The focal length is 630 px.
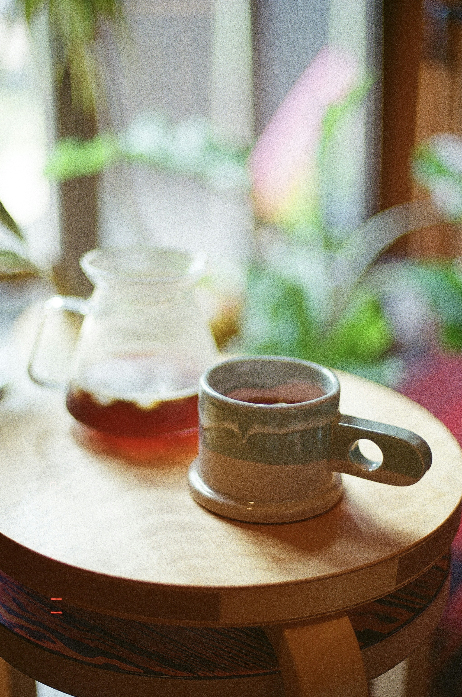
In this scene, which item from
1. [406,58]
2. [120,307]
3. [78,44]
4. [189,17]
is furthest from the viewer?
[406,58]

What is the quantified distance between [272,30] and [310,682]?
2325 millimetres

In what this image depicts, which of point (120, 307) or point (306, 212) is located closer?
point (120, 307)

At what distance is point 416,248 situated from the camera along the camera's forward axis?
280 cm

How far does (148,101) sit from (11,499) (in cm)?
175

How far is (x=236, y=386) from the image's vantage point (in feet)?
1.83

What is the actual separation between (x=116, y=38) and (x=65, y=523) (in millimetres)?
1006

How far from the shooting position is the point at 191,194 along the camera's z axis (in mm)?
2352

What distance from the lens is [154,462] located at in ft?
1.90

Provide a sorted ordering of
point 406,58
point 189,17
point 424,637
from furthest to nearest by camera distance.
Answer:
point 406,58 > point 189,17 > point 424,637

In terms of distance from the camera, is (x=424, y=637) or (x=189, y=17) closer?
(x=424, y=637)

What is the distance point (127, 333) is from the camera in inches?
25.3

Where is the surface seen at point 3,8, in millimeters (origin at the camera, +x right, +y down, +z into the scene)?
(-506, -757, 1408)

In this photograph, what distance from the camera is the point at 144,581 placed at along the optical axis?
412mm

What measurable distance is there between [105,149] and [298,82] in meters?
1.13

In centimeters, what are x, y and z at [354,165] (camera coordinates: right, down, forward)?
(52, -78, 268)

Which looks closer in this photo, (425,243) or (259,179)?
(259,179)

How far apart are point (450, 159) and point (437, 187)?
10 cm

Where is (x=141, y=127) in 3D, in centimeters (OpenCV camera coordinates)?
(-24, -59, 170)

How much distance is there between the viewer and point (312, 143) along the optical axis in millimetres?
2324

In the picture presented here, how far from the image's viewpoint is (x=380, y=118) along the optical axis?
8.58ft

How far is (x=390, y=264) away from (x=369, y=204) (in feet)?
0.92

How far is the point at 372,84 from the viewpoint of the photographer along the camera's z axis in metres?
2.48
